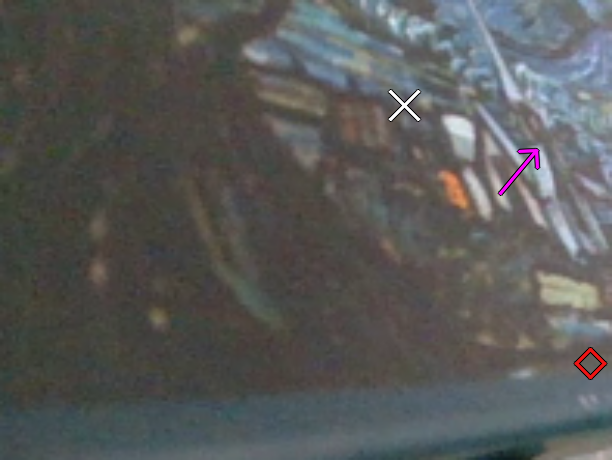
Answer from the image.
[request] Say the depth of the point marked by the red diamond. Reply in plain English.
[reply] Depth: 6.3 cm.
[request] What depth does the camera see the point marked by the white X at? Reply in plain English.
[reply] 6.6 cm from the camera.
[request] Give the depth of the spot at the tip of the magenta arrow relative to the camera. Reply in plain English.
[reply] I'd estimate 7.4 cm.
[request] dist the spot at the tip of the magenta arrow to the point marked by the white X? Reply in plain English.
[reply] Close to 1.5 cm.
